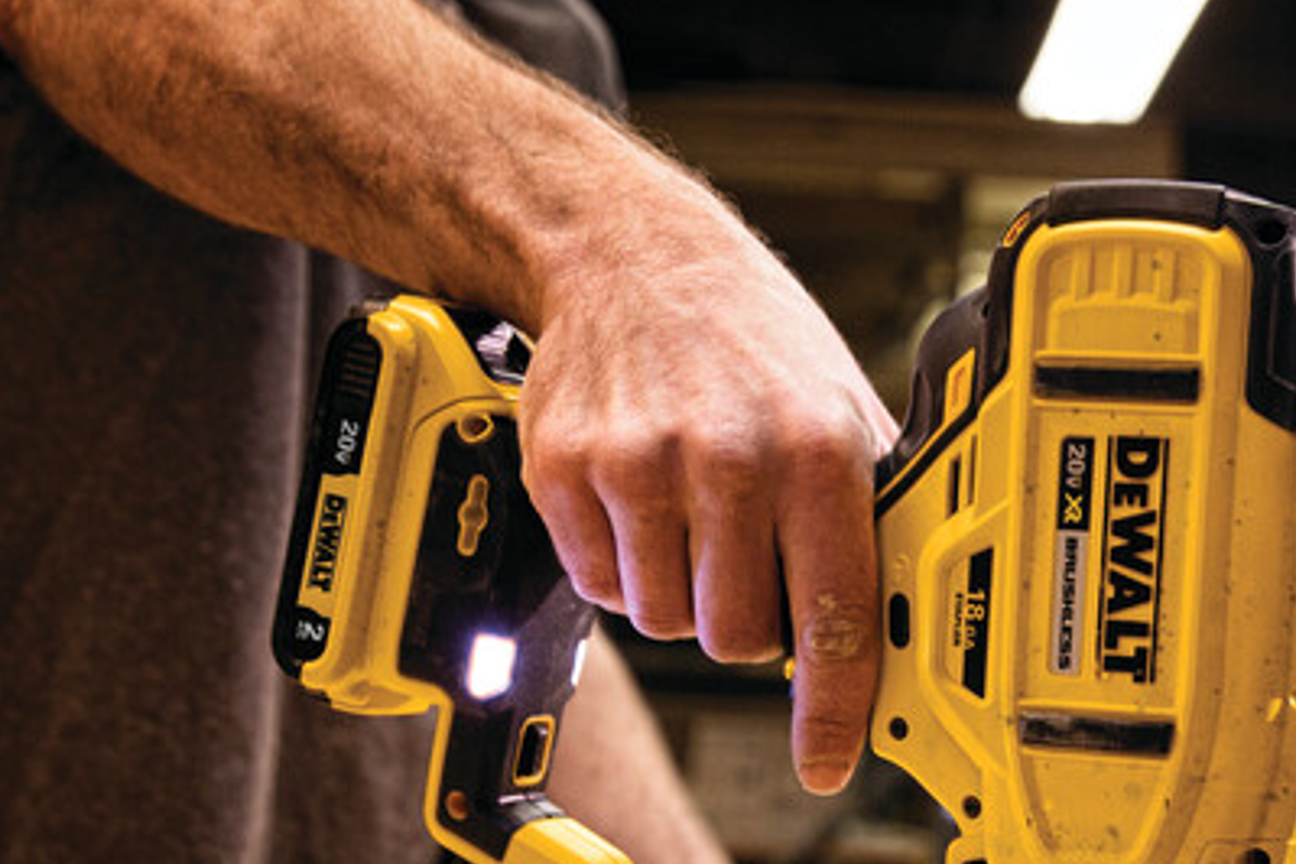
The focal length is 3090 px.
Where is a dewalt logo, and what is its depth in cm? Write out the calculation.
Position in the image: (1131, 560)
Edge pixels: (1128, 677), (1138, 436)
Apparent span = √((1138 - 1128)² + (677 - 436)²) = 241 px
Real span ≈ 5.9 cm
Depth = focal length × real span / apparent span = 3090 × 5.9 / 241 = 75.6 cm
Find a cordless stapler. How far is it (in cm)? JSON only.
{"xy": [1008, 699], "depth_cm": 77.3}
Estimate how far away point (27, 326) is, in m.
1.030
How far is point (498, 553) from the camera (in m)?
0.889
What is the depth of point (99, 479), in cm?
103.3
